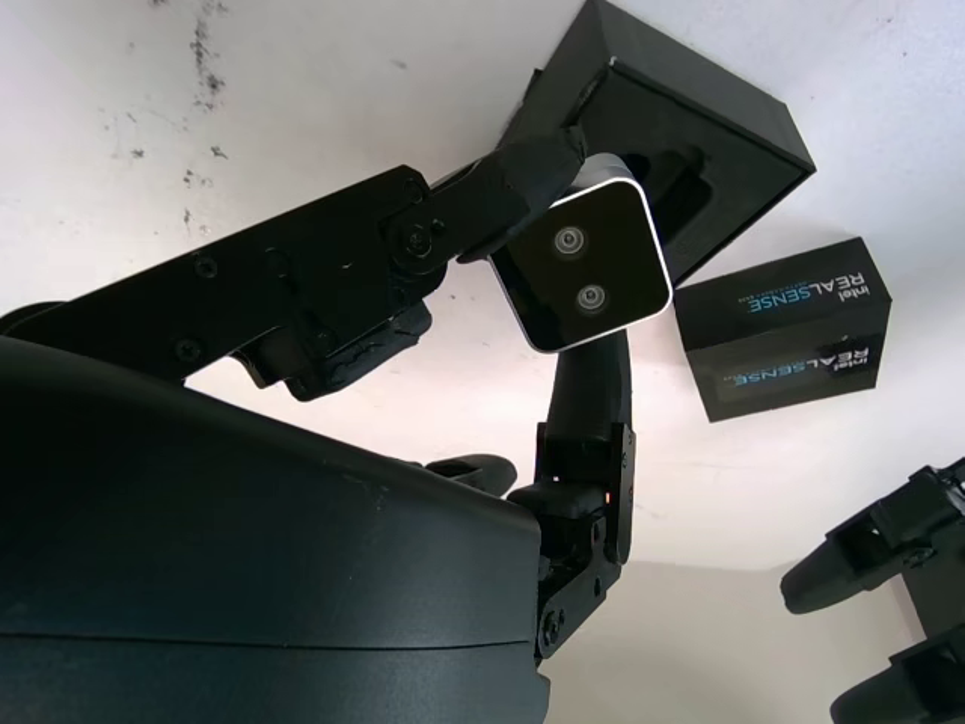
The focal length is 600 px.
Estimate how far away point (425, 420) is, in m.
0.43
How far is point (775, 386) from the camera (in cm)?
32.2
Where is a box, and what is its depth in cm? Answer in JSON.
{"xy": [679, 121], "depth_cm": 17.6}
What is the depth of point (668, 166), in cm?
21.0
